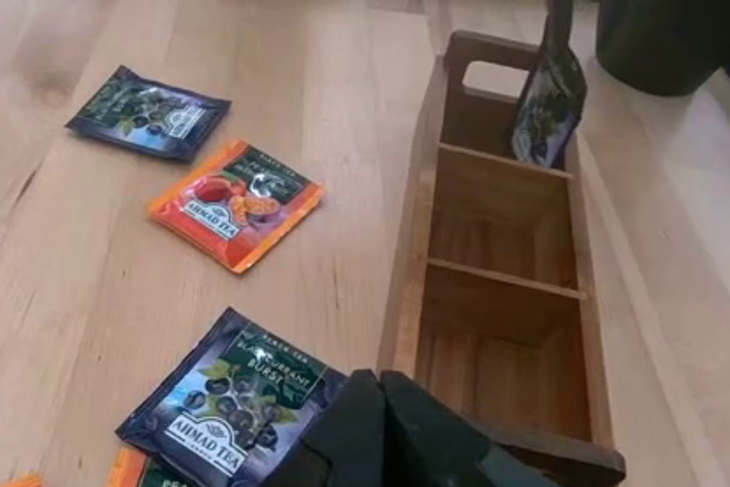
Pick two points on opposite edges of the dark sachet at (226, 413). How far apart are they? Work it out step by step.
Real size: about 7.2 cm
Endpoints: (178, 470), (286, 343)
Size in the image = sqrt((286 - 178)^2 + (470 - 343)^2) = 167 px
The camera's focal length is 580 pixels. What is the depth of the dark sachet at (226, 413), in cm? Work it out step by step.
Depth = focal length * real size / size in the image = 580 * 7.2 / 167 = 25.0 cm
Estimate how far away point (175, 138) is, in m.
0.33
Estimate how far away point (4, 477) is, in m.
0.21
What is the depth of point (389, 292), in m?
0.28
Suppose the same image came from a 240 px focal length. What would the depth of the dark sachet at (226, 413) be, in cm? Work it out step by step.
Depth = focal length * real size / size in the image = 240 * 7.2 / 167 = 10.3 cm
